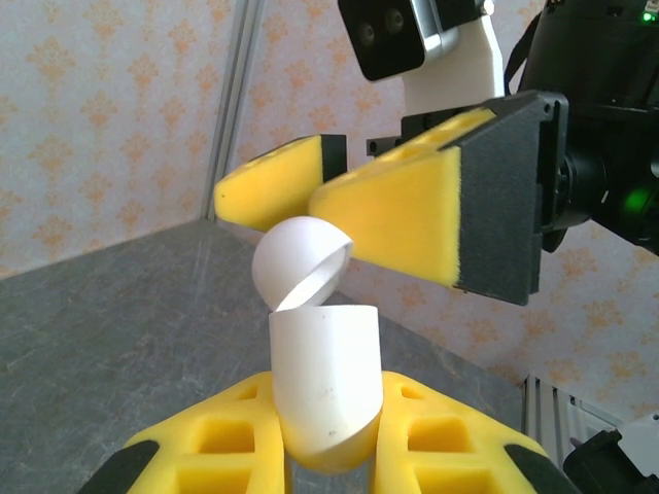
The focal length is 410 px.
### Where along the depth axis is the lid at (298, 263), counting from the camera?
It's about 0.085 m away.

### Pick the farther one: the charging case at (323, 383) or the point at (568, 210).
The point at (568, 210) is farther.

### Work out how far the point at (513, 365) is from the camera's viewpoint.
About 0.725 m.

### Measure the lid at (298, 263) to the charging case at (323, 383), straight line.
It's about 0.028 m.

